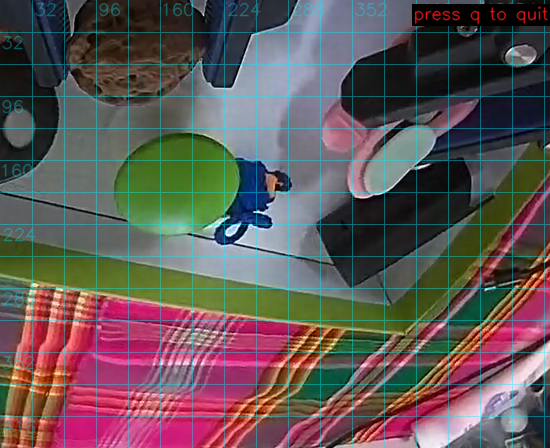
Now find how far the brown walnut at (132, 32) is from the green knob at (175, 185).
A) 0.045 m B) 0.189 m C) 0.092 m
A
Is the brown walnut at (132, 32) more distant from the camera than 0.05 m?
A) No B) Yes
B
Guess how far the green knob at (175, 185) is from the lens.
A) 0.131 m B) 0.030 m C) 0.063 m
A
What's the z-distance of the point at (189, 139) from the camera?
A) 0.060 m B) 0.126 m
B
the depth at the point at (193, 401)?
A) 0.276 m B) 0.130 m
A
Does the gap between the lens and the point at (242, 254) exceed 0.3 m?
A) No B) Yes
A
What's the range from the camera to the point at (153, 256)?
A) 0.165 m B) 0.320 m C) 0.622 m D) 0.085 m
A
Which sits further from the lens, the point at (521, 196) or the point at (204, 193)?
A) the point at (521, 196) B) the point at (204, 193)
A
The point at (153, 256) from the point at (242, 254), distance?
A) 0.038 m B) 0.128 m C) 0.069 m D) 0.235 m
A
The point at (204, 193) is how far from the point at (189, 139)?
0.016 m
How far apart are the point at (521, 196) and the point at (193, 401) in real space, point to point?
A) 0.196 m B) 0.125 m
A
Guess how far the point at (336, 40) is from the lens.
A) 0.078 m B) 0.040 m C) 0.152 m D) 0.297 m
C
